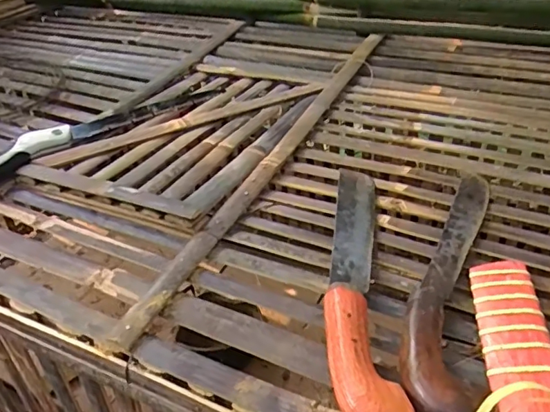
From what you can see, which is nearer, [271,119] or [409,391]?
[409,391]

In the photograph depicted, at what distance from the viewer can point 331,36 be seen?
1.12 meters

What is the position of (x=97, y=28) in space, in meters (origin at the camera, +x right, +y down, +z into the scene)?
(-0.460, -0.458, 1.326)

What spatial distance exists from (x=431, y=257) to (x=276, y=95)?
1.526 ft

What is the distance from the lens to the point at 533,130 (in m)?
0.75

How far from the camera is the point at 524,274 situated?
52.1 centimetres

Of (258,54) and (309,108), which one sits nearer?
(309,108)

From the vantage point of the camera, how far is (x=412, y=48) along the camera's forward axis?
1038mm

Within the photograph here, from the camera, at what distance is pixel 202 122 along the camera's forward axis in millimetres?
818

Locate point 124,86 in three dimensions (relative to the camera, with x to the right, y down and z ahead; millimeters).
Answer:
(-287, -229, 980)

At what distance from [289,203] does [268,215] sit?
3.5cm

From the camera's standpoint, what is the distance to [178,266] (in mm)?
553

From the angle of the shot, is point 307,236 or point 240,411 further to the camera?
point 307,236

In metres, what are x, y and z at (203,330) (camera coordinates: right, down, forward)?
(-0.070, 0.121, 0.500)

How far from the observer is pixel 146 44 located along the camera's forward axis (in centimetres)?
122.8

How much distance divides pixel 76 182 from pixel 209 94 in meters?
0.33

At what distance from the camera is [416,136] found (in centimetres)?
78.1

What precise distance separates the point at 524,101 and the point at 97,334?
0.74 metres

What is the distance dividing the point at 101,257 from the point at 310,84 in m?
0.51

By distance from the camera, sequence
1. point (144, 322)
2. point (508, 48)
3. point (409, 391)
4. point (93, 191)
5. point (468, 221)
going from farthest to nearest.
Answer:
point (508, 48)
point (93, 191)
point (468, 221)
point (144, 322)
point (409, 391)

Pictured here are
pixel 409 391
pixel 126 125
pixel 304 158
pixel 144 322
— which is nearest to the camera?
pixel 409 391

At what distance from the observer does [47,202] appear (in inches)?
27.19

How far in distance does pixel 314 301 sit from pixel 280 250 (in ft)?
0.27
